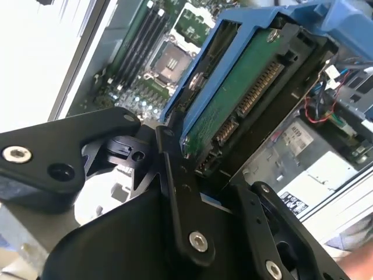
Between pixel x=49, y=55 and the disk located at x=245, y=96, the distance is 49cm.
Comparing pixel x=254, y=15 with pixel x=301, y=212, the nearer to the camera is pixel x=254, y=15.
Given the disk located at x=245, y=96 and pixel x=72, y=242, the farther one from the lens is the disk located at x=245, y=96.
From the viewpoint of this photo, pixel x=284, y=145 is 41cm away.
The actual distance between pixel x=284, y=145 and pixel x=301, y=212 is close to 12cm.
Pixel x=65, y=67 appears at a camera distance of 30cm.
